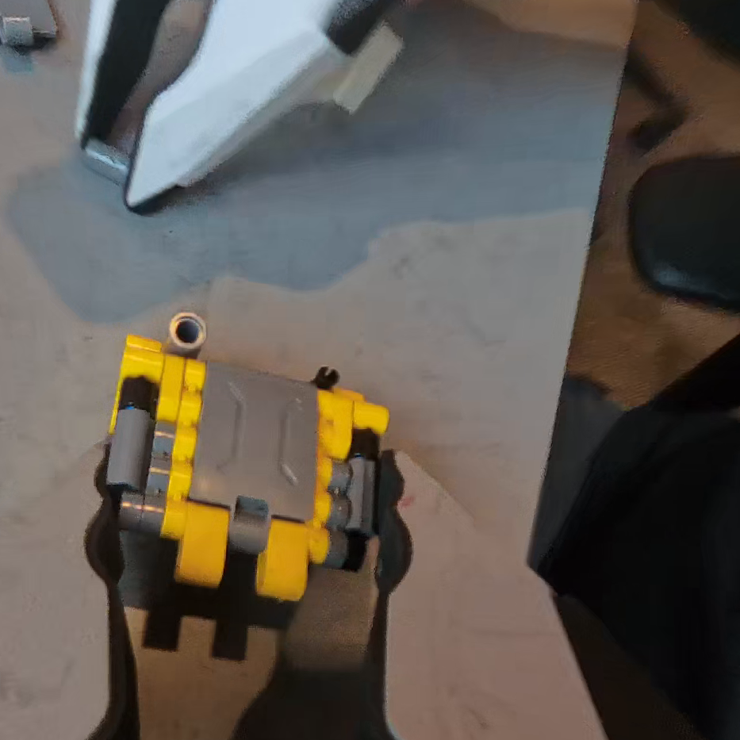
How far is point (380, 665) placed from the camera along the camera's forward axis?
75 millimetres

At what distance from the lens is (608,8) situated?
12.48 inches

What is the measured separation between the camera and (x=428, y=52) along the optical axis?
260mm

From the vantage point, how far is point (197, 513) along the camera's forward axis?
4.33 inches

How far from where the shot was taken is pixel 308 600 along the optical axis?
0.148 metres

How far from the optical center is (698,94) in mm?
1727

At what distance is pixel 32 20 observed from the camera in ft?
0.630

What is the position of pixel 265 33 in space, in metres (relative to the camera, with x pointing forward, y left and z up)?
(0.150, 0.024, 0.066)

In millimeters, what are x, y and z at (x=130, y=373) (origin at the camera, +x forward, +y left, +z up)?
(123, 48, -2)

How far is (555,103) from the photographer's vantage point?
0.905ft

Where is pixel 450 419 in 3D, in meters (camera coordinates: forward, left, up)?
(0.192, -0.021, -0.017)

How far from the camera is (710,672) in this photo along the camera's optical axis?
0.659 feet
